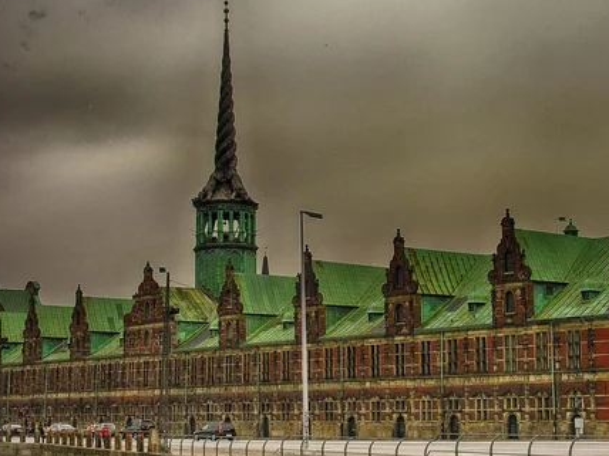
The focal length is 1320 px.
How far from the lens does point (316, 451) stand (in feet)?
191

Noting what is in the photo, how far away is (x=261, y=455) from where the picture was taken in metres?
60.2

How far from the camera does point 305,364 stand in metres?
70.8

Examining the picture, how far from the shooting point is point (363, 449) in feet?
199

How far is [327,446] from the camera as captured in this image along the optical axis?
65793mm

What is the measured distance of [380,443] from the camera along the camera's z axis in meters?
71.9

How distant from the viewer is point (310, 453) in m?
57.4

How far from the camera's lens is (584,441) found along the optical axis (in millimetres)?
64118
